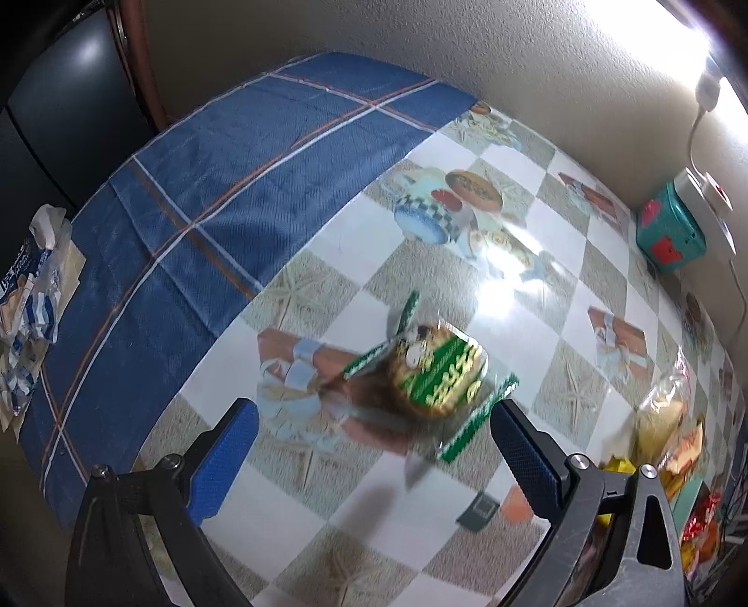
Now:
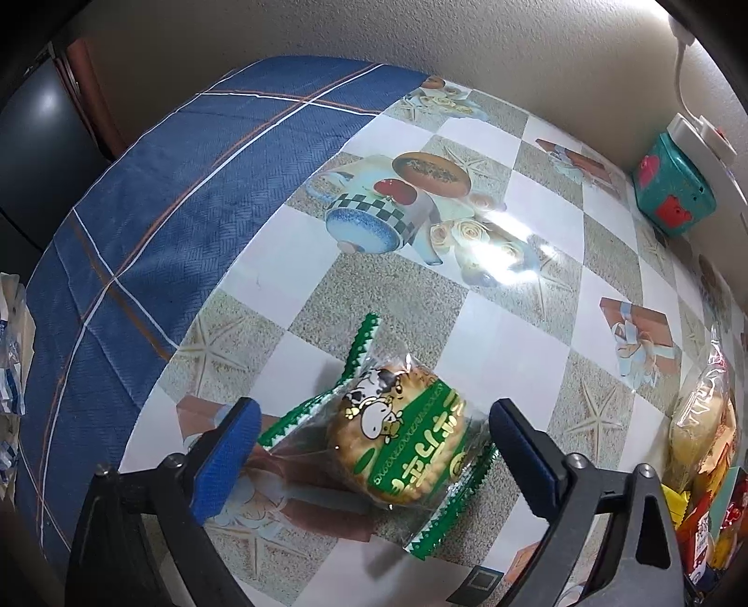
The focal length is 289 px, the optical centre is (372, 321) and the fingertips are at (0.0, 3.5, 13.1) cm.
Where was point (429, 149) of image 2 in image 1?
[473, 170]
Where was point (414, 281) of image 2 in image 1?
[456, 268]
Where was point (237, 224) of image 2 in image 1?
[321, 201]
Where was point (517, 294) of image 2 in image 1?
[525, 292]
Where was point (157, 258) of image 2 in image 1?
[243, 214]
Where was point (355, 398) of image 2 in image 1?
[403, 341]
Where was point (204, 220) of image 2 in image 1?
[289, 191]
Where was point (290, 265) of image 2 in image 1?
[366, 240]
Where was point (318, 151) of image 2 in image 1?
[387, 154]
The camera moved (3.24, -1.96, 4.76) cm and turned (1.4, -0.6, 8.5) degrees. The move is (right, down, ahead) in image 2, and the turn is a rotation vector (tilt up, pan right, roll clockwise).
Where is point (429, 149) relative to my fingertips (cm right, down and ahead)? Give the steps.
Same point in image 1: (473, 170)
Lens distortion: too large to triangulate
Depth by eye ≈ 18.1 cm
Right of the camera ≈ 4.1 cm
Down from the camera ≈ -12.6 cm
From the fingertips = (right, down, depth) - fingertips = (4.1, -12.6, 18.1) - (0.0, 3.5, 13.1) = (4.1, -16.1, 5.0) cm
Between the fingers? no
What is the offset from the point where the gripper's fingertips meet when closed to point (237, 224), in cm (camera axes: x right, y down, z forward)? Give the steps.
Same point in image 1: (321, 201)
Lens distortion: too large to triangulate
Depth by eye ≈ 15.2 cm
Right of the camera ≈ -8.1 cm
Down from the camera ≈ -5.8 cm
From the fingertips = (right, down, depth) - fingertips = (-8.1, -5.8, 15.2) - (0.0, 3.5, 13.1) = (-8.1, -9.3, 2.1) cm
Between the fingers? no
